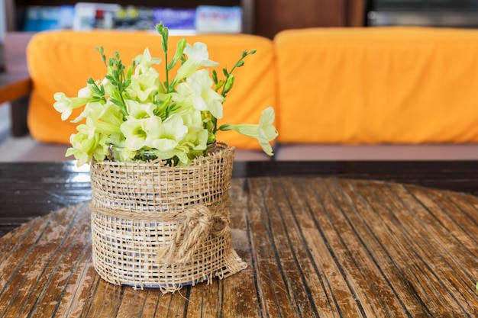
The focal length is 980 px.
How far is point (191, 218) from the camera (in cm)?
73.9
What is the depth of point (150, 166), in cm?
73.3
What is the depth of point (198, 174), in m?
0.74
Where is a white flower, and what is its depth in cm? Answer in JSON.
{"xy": [259, 130], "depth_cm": 75.7}
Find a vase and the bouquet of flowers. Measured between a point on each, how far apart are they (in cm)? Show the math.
Vase: at (163, 222), depth ≈ 74.5 cm
Bouquet of flowers: at (156, 108), depth ≈ 73.1 cm
Difference in the image plane ≈ 8.6 cm
Depth difference = 74.5 - 73.1 = 1.4 cm
Straight-line distance = sqrt(difference in the image plane^2 + depth difference^2) = sqrt(8.6^2 + 1.4^2) = 8.7 cm
